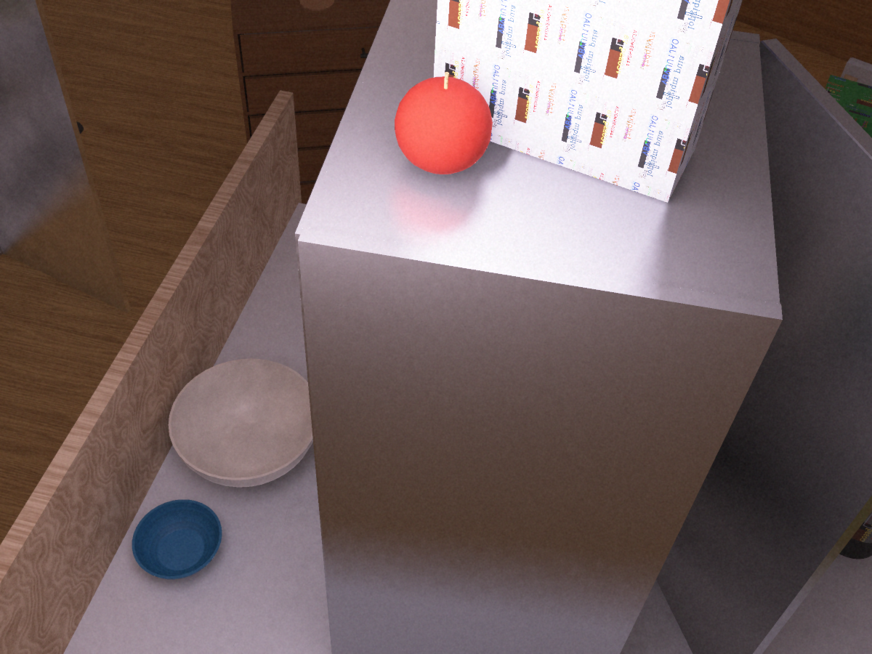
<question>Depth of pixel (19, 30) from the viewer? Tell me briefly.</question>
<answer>By my estimate, pixel (19, 30) is 194.9 cm from the camera.</answer>
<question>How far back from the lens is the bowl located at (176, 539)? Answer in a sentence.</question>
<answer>The camera is separated from the bowl located at (176, 539) by 111.9 cm.</answer>
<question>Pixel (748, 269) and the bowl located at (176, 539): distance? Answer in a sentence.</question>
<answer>Measured in 3D, the distance from pixel (748, 269) to the bowl located at (176, 539) is 79.5 cm.</answer>
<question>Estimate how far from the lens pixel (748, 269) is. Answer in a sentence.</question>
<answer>The estimated depth of pixel (748, 269) from the camera is 55.9 cm.</answer>
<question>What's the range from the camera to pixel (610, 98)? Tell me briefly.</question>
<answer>Pixel (610, 98) lies at roughly 56.2 cm from the camera.</answer>
